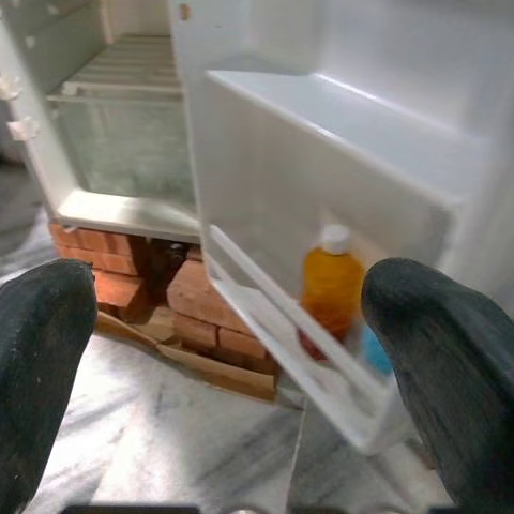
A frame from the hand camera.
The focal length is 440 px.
Input: To make the centring error on the white cap at (336, 238) worse, should the camera be rotated left or right?
Output: Left.
Input: Pushing it away from the image centre, which direction does the white cap at (336, 238) go: right or left?
Output: Right.
